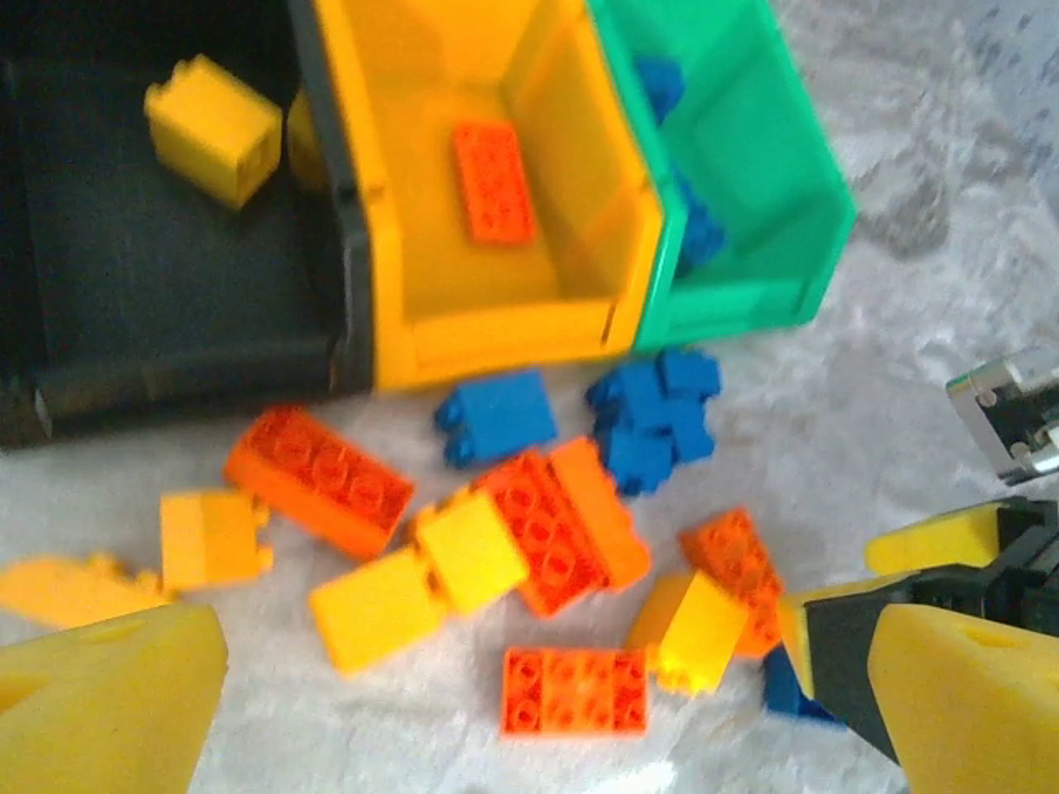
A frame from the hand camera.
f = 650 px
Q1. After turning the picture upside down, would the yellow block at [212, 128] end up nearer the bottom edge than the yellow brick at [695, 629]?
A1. yes

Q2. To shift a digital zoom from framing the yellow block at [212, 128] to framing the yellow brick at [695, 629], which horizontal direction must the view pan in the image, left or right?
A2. right

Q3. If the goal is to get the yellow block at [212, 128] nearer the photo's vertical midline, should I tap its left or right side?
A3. left

